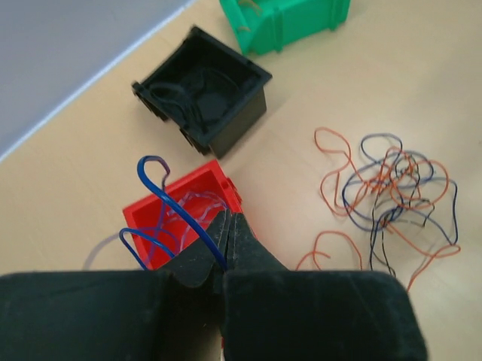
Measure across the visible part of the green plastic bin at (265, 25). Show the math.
Real size ≈ 15.6 cm
Edge pixels: (232, 27), (336, 27)
Size in pixels = 336 − 232 = 104 px
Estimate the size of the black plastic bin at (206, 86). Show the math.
Real size ≈ 15.9 cm
Edge pixels: (168, 57), (250, 126)
Size in pixels = √((250 − 168)² + (126 − 57)²) = 107 px
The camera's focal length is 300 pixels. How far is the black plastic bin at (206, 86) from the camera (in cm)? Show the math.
Distance from the camera = focal length × real size ÷ size in pixels = 300 × 15.9 ÷ 107 = 44.6 cm
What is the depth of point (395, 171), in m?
0.37
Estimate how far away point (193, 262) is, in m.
0.08
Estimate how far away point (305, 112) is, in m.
0.41
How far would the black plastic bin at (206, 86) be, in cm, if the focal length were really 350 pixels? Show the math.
Distance from the camera = focal length × real size ÷ size in pixels = 350 × 15.9 ÷ 107 = 52.0 cm
